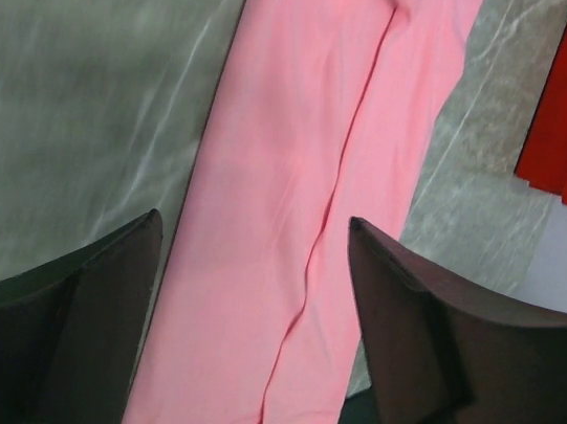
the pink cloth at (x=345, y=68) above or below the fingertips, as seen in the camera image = above
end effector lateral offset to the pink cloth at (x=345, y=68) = right 5.7 cm
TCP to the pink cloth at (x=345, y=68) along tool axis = 16.3 cm
